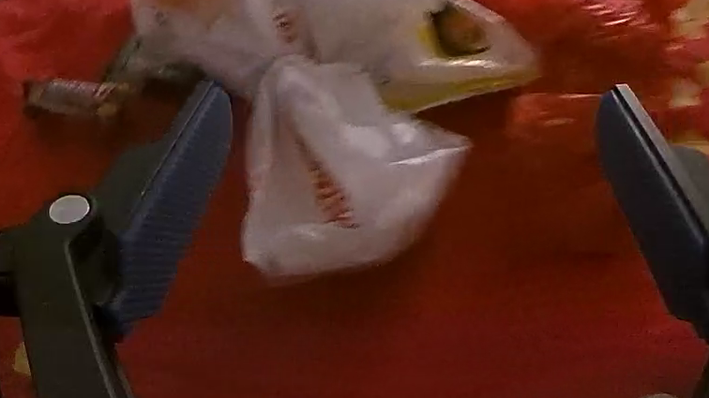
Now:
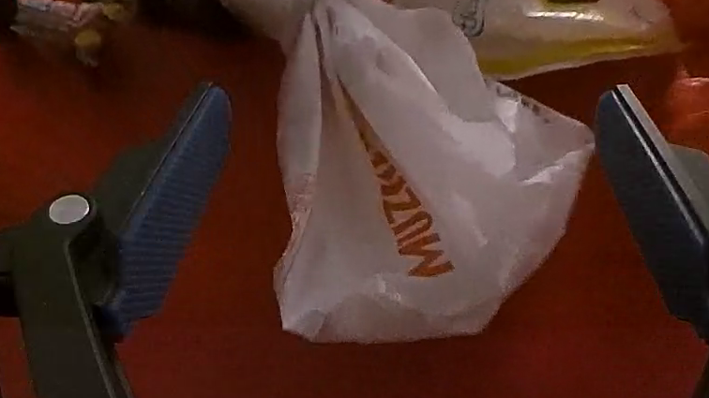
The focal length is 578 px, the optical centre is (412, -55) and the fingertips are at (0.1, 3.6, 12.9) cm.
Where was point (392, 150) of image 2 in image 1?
[316, 154]
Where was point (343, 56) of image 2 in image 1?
[286, 98]
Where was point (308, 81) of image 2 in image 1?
[264, 117]
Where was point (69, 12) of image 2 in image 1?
[91, 91]
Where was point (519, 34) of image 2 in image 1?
[413, 79]
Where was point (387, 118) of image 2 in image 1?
[313, 134]
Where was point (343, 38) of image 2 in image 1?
[285, 87]
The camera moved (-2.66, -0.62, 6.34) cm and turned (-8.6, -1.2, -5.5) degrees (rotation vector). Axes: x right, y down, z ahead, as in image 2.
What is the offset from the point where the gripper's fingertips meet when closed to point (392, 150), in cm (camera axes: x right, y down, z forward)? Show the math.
Match in image 1: (316, 154)
Lens distortion: small
Without the rotation = (316, 154) rotated by (8.6, 1.2, 5.5) degrees = (317, 51)
Disparity in y = 51 − 150 = -99 px
Pixels from centre = 51 − (-55) = 106 px
Depth = (focal length × move down − pixels from centre × move ahead) / disparity = (578 × (-0.62) − 106 × 6.34) / (-99) = (-358.36 − 672.04) / (-99) = -1030.4 / (-99) = 10.4 cm
Right of the camera ≈ -0.4 cm
Down from the camera ≈ 3.9 cm
From the fingertips = (right, down, depth) − fingertips = (-0.4, 3.9, 10.4) − (0.1, 3.6, 12.9) = (-0.5, 0.3, -2.5) cm
If I closed now, would that point be between the fingertips? yes
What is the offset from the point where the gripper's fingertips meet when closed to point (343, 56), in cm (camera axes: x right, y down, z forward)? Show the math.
Match in image 1: (286, 98)
Lens distortion: too large to triangulate
Depth ≈ 12.5 cm
Right of the camera = (x − centre x) × depth / focal length = (343 − 412) × 12.5 / 578 = -1.5 cm
Down from the camera = (y − centre y) × depth / focal length = (56 − (-55)) × 12.5 / 578 = 2.4 cm
From the fingertips = (right, down, depth) − fingertips = (-1.5, 2.4, 12.5) − (0.1, 3.6, 12.9) = (-1.6, -1.2, -0.4) cm
If I closed now, would that point be between the fingertips? maybe
